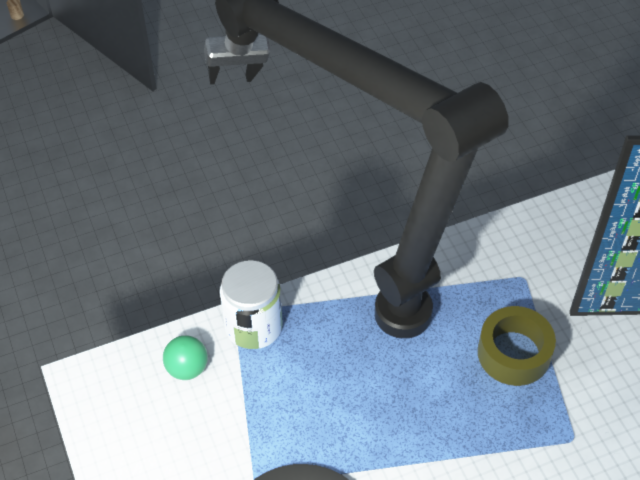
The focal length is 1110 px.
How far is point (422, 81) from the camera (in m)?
1.33
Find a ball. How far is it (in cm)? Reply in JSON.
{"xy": [185, 357], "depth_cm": 161.8}
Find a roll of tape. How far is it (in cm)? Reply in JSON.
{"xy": [523, 326], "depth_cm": 169.1}
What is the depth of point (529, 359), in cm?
162.7
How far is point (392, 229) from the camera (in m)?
2.73
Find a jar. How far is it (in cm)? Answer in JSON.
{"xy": [251, 304], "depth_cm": 159.9}
